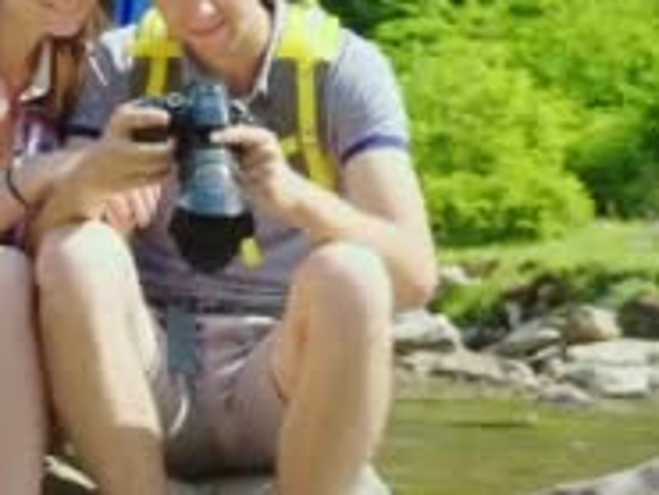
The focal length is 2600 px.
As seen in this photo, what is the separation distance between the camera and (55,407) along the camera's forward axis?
140 inches

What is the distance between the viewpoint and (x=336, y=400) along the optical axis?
11.4 ft

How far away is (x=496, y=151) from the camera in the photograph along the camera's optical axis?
484 inches

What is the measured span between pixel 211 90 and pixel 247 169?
137 mm

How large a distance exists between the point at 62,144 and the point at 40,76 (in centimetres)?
11

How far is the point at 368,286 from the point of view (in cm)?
343

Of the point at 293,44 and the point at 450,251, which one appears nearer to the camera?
the point at 293,44

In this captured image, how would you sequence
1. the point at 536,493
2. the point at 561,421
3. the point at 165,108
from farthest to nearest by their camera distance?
the point at 561,421 > the point at 536,493 > the point at 165,108

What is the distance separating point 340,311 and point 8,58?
620mm

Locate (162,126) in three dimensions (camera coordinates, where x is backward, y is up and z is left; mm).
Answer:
(-3337, 154, 213)

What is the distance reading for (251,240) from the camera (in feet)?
12.1

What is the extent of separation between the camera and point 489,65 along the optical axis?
1356cm

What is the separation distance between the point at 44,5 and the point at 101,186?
1.07 feet

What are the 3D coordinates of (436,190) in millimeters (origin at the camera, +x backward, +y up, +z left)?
(-12211, 267, -501)

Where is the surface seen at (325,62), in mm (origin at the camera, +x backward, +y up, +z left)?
(-3650, 259, 5)

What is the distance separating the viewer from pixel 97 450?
3.50 metres

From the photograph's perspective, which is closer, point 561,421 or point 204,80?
point 204,80

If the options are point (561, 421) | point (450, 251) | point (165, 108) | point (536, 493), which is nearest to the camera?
point (165, 108)

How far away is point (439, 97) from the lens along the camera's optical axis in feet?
42.1

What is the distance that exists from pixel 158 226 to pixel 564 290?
7070 mm

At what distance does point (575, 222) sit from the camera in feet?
40.1

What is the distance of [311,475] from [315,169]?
1.49ft

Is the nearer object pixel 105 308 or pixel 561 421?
pixel 105 308
